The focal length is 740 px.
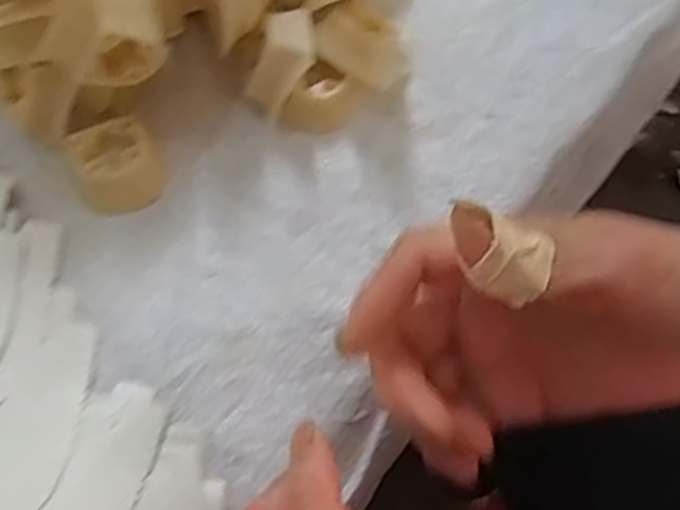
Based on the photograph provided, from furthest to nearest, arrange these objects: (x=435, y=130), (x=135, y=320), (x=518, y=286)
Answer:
(x=435, y=130) > (x=135, y=320) > (x=518, y=286)

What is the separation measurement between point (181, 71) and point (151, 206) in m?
0.07

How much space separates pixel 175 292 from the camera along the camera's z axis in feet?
0.95

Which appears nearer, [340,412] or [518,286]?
[518,286]

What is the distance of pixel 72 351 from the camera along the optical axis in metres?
0.27

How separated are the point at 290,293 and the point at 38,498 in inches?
4.55

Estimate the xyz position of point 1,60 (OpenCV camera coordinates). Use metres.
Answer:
(-0.133, -0.076, 0.284)

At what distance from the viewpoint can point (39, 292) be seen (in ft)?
0.92

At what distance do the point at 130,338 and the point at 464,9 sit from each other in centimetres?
22.3

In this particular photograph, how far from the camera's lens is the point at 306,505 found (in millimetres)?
184

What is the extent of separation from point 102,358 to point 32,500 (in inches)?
2.18

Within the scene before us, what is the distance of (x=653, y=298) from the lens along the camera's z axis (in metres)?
0.21

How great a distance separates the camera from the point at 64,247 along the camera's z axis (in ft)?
0.95

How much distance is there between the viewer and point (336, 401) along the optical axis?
10.86 inches

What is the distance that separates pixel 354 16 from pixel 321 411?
164 mm

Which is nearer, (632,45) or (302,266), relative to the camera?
(302,266)

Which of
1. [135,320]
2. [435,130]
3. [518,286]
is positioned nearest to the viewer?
[518,286]

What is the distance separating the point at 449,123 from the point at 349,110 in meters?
0.04

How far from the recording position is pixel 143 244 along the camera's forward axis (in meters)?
0.30

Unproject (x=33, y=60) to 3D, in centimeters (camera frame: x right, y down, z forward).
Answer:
(-11.8, -7.5, 28.0)

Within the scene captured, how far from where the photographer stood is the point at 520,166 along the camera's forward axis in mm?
323

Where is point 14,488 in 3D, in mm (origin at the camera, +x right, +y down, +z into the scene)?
(-109, 78, 243)

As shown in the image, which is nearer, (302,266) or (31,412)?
(31,412)
